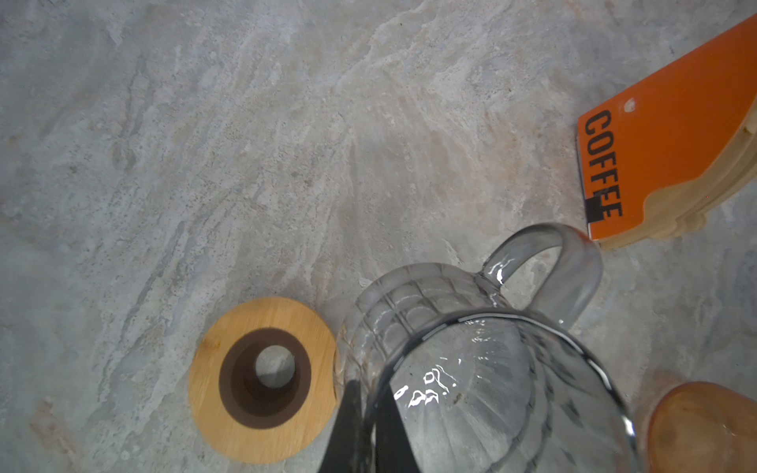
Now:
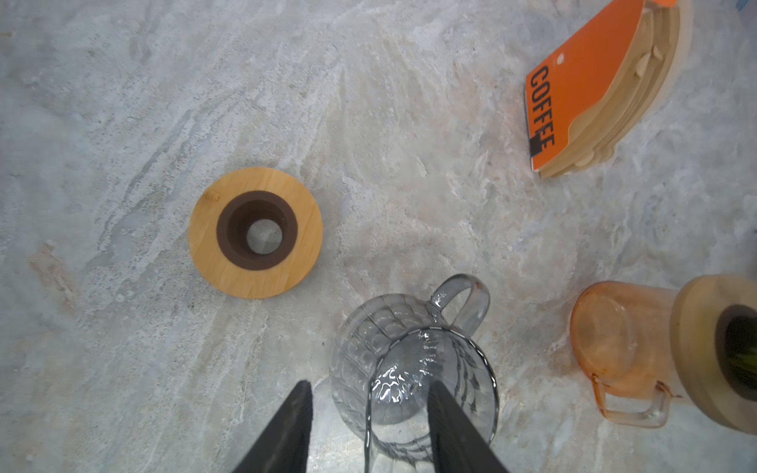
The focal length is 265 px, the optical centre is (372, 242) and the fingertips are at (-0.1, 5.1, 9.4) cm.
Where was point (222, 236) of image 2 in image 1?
[226, 391]
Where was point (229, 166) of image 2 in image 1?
[230, 283]
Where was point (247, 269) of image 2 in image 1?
[256, 428]
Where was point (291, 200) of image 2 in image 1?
[302, 334]
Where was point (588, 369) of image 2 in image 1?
out of view
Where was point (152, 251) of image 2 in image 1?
[155, 396]
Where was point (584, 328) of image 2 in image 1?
[665, 436]
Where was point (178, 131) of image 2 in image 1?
[172, 249]
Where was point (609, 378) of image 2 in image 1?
out of view
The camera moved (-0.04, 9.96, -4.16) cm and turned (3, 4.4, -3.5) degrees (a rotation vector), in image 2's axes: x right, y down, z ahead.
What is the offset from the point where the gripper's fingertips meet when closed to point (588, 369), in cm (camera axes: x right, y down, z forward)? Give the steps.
Same point in image 1: out of view, so can't triangulate
Estimated depth ≈ 24.9 cm
Right of the camera ≈ 20.4 cm
Down from the camera ≈ 11.2 cm
From the fingertips = (right, down, depth) - fingertips = (20.4, 11.2, 24.9) - (-0.1, 5.1, 9.4) = (20.5, 6.1, 15.5) cm
Would closing now pinch that exact spot? no
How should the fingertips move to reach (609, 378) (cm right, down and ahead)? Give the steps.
Same point in image 1: out of view, so can't triangulate
Estimated depth ≈ 23.7 cm
Right of the camera ≈ 21.3 cm
Down from the camera ≈ 11.4 cm
From the fingertips = (right, down, depth) - fingertips = (21.3, 11.4, 23.7) - (-0.1, 5.1, 9.4) = (21.4, 6.3, 14.3) cm
Would closing now pinch that exact spot? no
